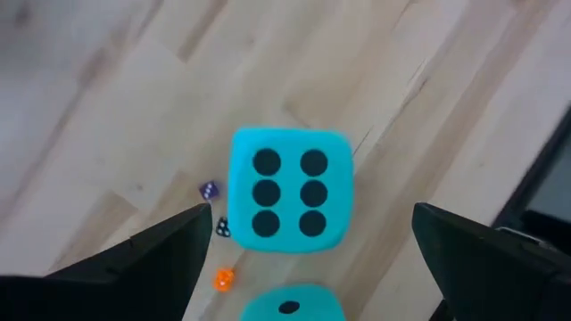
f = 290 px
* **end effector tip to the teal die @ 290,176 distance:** 7.0 cm
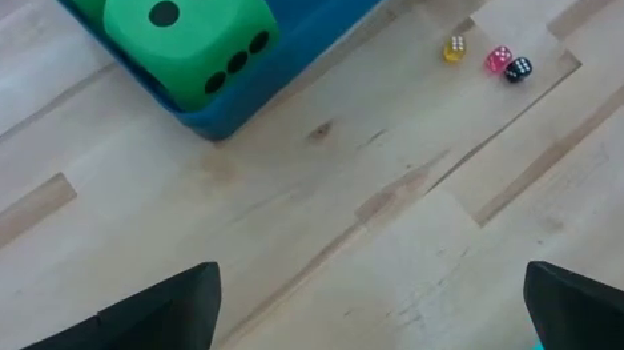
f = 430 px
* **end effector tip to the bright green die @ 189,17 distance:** 20.5 cm
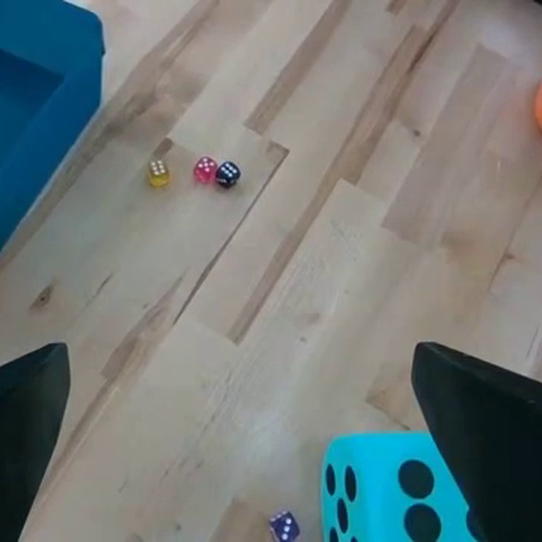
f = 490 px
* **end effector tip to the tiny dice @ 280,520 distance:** 21.9 cm
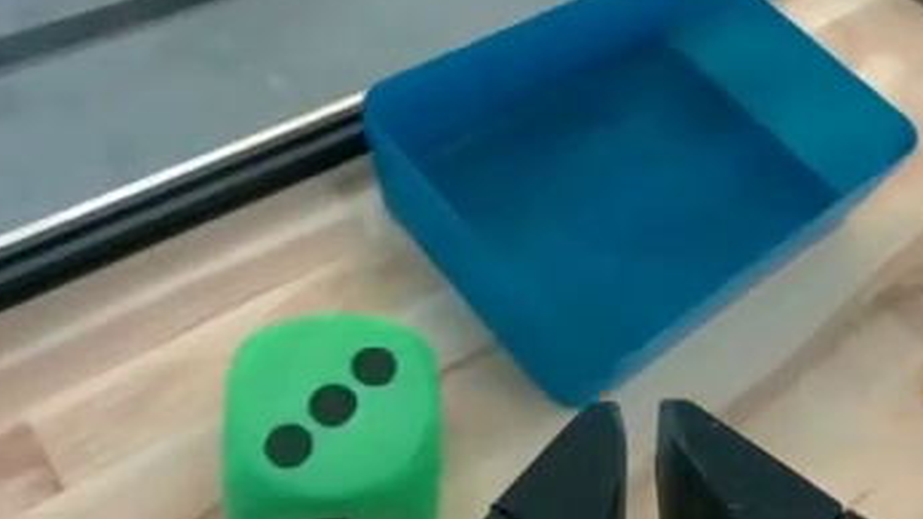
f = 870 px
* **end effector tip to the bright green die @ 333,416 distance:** 23.2 cm
